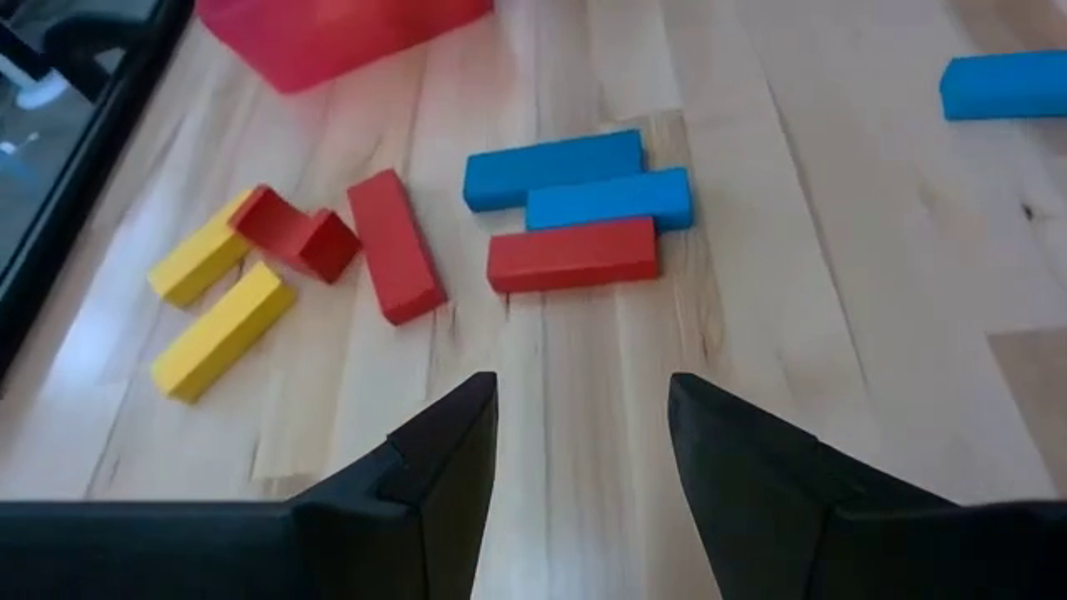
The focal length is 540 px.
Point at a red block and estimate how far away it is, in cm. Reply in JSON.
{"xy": [602, 252], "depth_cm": 23.5}
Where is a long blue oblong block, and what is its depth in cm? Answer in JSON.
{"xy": [651, 194], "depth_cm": 24.3}
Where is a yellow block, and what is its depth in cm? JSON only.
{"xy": [239, 319], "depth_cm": 26.9}
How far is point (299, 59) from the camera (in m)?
0.361
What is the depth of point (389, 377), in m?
0.248
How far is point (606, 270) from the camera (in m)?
0.235
